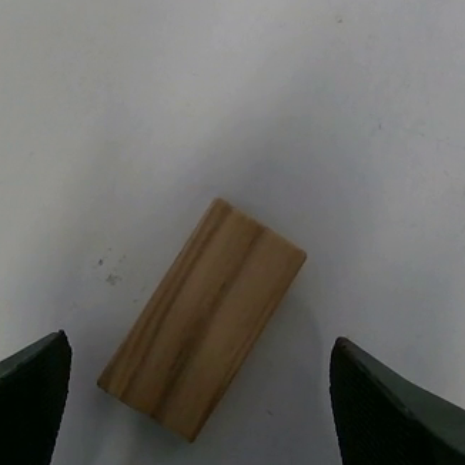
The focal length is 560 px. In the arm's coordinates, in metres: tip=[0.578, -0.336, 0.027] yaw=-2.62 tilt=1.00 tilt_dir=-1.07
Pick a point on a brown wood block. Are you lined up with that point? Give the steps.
Brown wood block: at (171, 370)
Spot straight below the gripper: (196, 346)
Gap right in the picture ≈ -0.007 m
Gap up in the picture ≈ -0.005 m
Picture right, in the arm's axes = (cos(yaw), sin(yaw)) = (cos(-2.62), sin(-2.62)) = (-0.867, -0.498)
Picture up, in the arm's axes = (-sin(yaw), cos(yaw)) = (0.498, -0.867)
Move = gap right * picture right + gap up * picture up = -0.007 * (-0.867, -0.498) + (-0.005) * (0.498, -0.867) = (0.004, 0.008) m
Goal = tip + move = (0.578, -0.336) + (0.004, 0.008) = (0.582, -0.328) m
Length of the move = sqrt(0.004^2 + 0.008^2) = 0.009 m
Lined up (within 0.02 m)? 0.009 < 0.02, so yes
